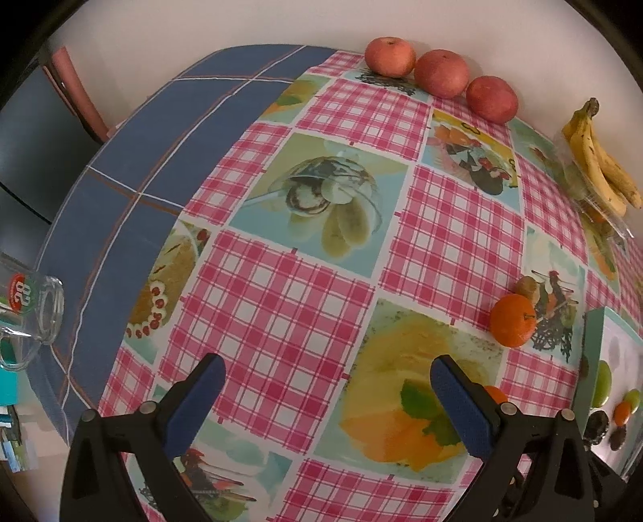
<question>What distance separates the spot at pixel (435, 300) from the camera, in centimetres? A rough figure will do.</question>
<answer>I'd estimate 16 centimetres.</answer>
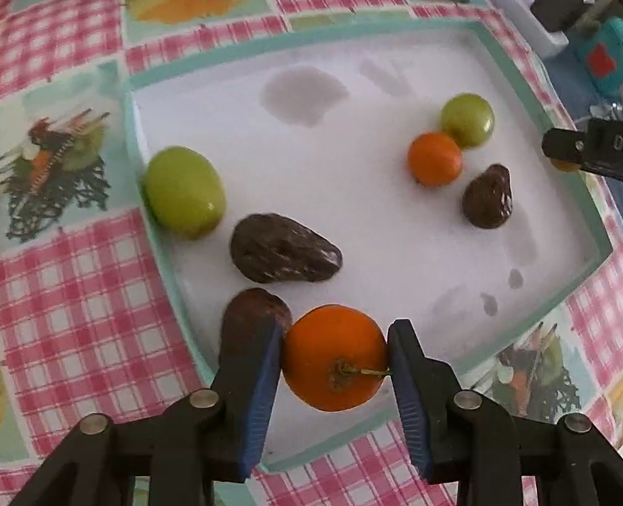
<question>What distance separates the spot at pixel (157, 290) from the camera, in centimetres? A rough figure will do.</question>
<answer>I'd estimate 19 centimetres.</answer>
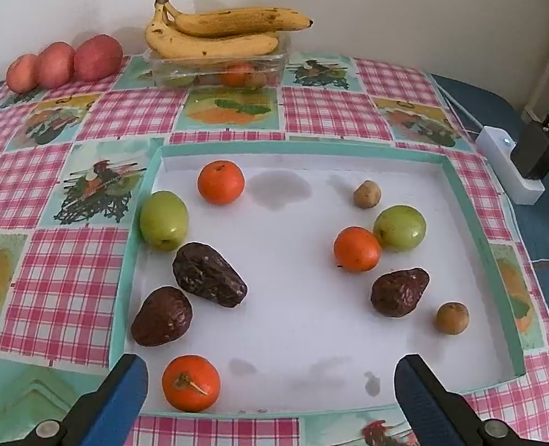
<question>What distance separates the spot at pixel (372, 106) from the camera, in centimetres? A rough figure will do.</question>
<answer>I'd estimate 43 centimetres.</answer>
